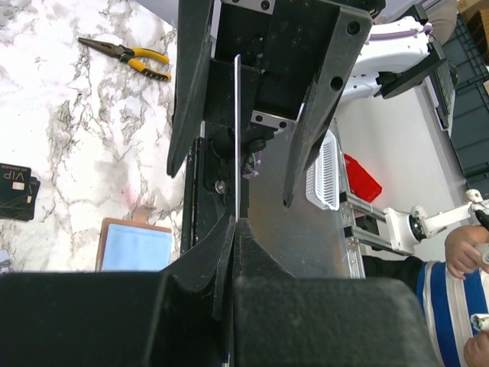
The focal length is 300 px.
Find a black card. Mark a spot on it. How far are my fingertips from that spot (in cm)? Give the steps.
Where the fingertips would meet: at (233, 225), depth: about 14.9 cm
Black card: at (17, 192), depth: about 35.4 cm
Forward = object depth - fingertip depth = 35.4 - 14.9 = 20.5 cm
Right of the fingertips: about -26.7 cm
Down from the fingertips: about -1.3 cm
Total distance = sqrt(forward^2 + right^2 + down^2) = sqrt(20.5^2 + (-26.7)^2 + (-1.3)^2) = 33.7 cm
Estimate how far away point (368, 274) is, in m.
1.01
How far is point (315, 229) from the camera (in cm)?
77.3
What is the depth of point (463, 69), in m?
2.12
